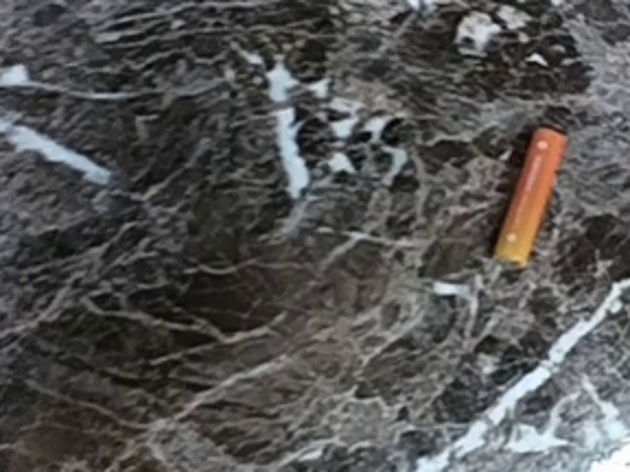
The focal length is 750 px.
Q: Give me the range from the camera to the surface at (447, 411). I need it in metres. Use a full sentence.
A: The depth of the surface at (447, 411) is 0.217 m.
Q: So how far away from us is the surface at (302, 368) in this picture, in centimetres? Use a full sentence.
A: The z-distance from the camera to the surface at (302, 368) is 21.1 cm.
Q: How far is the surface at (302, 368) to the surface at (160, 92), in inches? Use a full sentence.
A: The distance of the surface at (302, 368) from the surface at (160, 92) is about 3.5 in.
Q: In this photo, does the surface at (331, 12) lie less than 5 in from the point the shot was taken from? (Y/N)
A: N
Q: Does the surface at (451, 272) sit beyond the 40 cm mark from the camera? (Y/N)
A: N
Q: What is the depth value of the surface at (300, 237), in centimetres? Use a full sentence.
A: Looking through the camera, the surface at (300, 237) is about 21.4 cm away.
